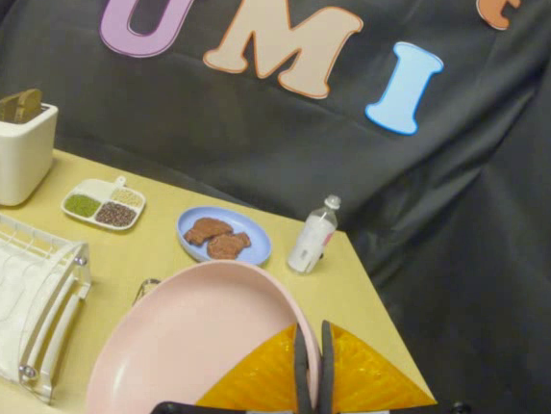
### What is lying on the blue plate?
Two brown, meat-like pieces

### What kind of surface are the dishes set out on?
A yellow tabletop

### Now determine: the surface at (388, 205) or the blue plate near (254, 230), which is farther from the camera?
the surface at (388, 205)

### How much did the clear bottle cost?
Can't tell from the photo

